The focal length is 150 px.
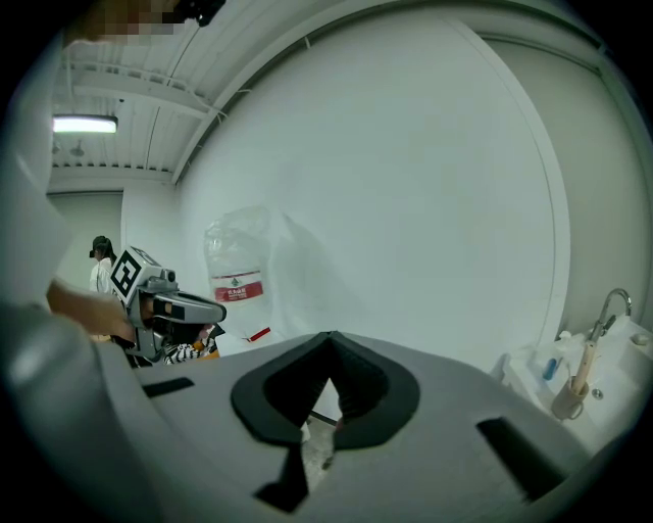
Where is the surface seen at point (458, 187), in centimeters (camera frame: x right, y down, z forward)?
(43.6, -23.1, 39.4)

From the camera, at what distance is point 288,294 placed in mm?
802

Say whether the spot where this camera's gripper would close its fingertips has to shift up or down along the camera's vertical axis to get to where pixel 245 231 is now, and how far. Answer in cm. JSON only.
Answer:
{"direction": "up", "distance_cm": 15.2}

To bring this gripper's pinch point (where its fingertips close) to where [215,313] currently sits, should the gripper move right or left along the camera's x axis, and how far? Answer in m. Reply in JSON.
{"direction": "left", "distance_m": 0.150}

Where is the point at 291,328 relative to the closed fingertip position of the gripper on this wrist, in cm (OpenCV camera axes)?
(-19.6, 35.2, 71.3)

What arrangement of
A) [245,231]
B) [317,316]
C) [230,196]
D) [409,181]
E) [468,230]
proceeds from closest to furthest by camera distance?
[468,230] < [409,181] < [245,231] < [317,316] < [230,196]

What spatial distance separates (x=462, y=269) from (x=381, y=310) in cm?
32.8

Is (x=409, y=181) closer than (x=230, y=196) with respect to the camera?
Yes

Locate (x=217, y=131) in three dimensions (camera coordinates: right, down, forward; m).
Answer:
(-1.211, -1.397, 1.207)

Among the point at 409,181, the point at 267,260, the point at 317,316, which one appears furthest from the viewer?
the point at 317,316

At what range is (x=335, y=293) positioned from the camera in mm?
659

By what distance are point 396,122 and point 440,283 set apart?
0.63 metres

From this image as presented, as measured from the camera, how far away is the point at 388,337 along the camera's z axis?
0.56 meters

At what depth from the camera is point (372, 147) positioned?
0.52m

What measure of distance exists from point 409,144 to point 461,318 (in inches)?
25.58

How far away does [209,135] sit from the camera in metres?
1.33

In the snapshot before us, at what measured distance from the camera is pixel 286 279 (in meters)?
0.80

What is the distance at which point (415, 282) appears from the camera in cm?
49.6

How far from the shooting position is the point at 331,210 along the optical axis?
63.4 cm

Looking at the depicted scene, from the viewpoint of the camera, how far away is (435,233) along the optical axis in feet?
1.48

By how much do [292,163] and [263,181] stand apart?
231mm

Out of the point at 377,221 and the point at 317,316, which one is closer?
the point at 377,221

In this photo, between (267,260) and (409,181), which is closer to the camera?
(409,181)

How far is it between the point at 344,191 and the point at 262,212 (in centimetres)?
35.0

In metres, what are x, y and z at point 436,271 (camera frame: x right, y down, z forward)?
(0.370, 0.048, 0.459)

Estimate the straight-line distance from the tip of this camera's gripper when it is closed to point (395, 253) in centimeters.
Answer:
49.1

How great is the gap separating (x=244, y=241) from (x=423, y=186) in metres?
0.68
